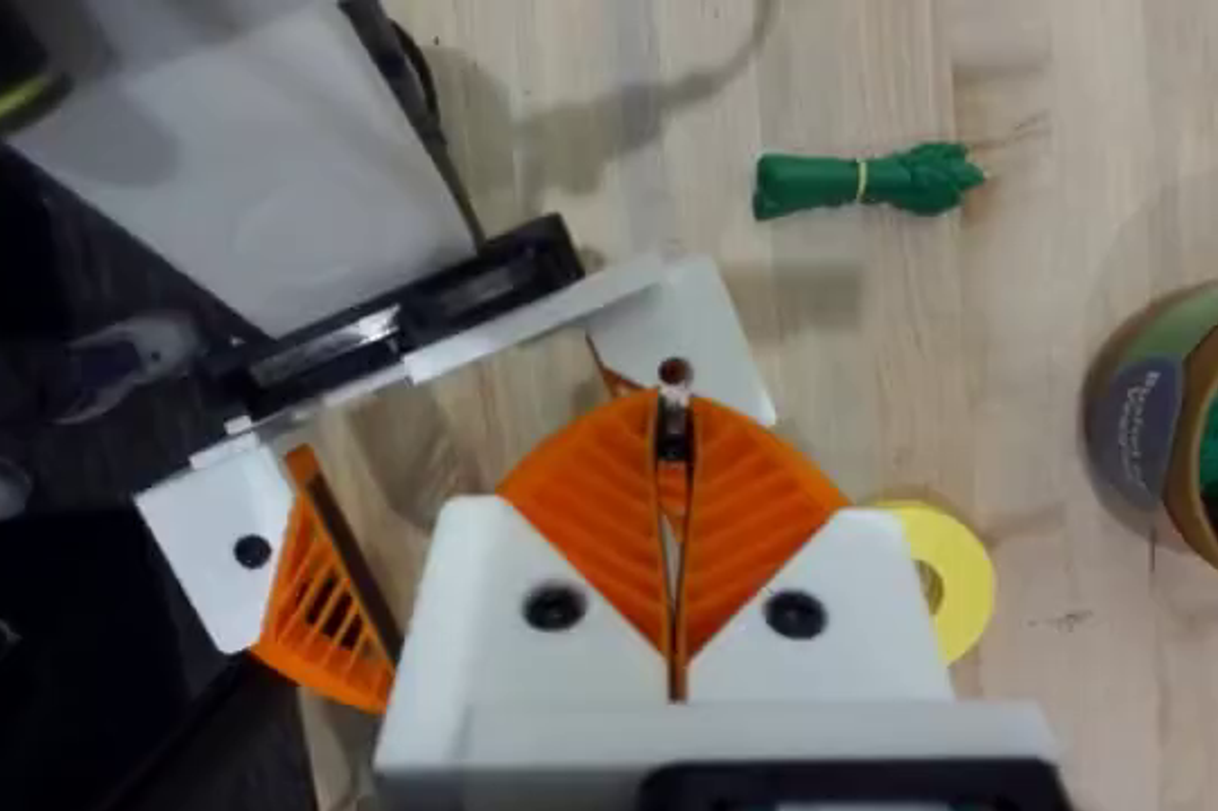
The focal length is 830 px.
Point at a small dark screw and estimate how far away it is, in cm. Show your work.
Pixel: (557, 602)
Edges: (523, 608), (584, 608)
Span in the image = 584 - 523 = 61 px
True span ≈ 1.1 cm
Depth = focal length * true span / span in the image = 830 * 1.1 / 61 = 15.0 cm
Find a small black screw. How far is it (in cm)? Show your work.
Pixel: (792, 608)
Edges: (764, 614), (825, 614)
Span in the image = 825 - 764 = 61 px
True span ≈ 1.0 cm
Depth = focal length * true span / span in the image = 830 * 1.0 / 61 = 13.6 cm
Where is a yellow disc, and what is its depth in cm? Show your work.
Pixel: (947, 550)
Edges: (920, 502), (980, 638)
Span in the image = sqrt((980 - 920)^2 + (638 - 502)^2) = 149 px
True span ≈ 7.8 cm
Depth = focal length * true span / span in the image = 830 * 7.8 / 149 = 43.4 cm
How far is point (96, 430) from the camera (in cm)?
125.5
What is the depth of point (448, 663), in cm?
12.7
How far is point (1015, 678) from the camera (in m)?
0.43
